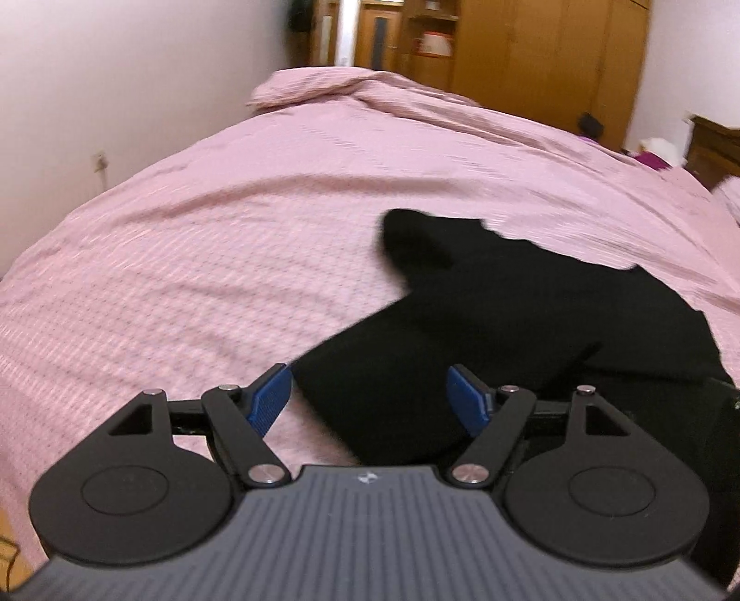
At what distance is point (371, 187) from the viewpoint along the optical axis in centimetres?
45.5

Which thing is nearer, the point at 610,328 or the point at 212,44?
the point at 610,328

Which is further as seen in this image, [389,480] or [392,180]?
[392,180]

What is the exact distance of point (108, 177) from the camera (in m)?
1.210

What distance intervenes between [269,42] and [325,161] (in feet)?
8.662

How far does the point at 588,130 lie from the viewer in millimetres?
2361

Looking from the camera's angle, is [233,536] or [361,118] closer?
[233,536]

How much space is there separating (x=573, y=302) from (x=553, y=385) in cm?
13.7

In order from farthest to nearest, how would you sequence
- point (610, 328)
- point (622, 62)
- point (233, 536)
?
point (622, 62), point (610, 328), point (233, 536)

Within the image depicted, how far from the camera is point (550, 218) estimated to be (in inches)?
18.90

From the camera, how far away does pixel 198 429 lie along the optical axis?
0.286 ft

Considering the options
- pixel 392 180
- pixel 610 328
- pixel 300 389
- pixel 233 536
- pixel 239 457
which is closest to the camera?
pixel 233 536

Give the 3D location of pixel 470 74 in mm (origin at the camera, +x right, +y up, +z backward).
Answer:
(792, 1864, -2396)

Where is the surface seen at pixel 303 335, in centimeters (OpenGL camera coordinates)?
(-5.3, -2.9, -25.3)

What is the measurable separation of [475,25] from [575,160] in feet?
7.257

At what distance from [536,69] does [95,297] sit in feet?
10.540

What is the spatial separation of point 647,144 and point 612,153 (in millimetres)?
1126

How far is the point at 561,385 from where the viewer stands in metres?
0.220

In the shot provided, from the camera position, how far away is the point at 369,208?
16.52 inches

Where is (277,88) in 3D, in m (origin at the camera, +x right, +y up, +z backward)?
(-0.302, 0.640, -0.898)

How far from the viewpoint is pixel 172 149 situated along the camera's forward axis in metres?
1.614

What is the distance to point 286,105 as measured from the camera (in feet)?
2.972

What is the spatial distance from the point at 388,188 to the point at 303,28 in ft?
9.644
